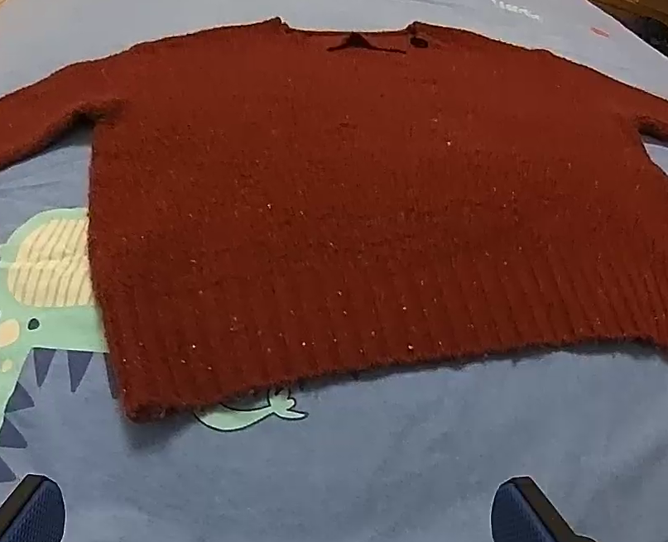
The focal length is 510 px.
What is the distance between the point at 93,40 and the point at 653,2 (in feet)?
5.955

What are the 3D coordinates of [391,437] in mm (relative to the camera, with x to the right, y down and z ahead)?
(28, 77, 228)

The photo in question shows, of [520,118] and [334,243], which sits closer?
[334,243]

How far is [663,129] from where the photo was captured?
45.2cm

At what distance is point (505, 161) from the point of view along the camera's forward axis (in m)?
0.350

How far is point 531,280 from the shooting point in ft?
0.920

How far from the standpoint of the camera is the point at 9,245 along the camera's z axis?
0.297 m

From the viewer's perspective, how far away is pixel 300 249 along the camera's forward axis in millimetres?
287

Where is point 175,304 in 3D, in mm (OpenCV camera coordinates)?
(-82, 17, 256)

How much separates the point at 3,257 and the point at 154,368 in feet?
0.533

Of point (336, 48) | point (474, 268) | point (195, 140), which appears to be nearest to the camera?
point (474, 268)

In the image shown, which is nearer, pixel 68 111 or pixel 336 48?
pixel 68 111

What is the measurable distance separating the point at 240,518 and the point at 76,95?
39.1 centimetres

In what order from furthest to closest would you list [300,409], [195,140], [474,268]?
[195,140]
[474,268]
[300,409]

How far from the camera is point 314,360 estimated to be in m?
0.244

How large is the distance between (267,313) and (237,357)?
29 millimetres

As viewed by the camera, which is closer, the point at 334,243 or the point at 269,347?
the point at 269,347

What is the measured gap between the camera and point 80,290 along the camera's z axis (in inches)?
10.72

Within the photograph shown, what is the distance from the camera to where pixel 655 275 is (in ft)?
0.937

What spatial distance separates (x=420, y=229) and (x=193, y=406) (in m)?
0.166

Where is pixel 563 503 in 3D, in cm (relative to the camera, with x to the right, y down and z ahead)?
(11.4, 10.8, 20.9)

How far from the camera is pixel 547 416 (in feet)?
0.779

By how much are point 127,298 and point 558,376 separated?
9.14 inches
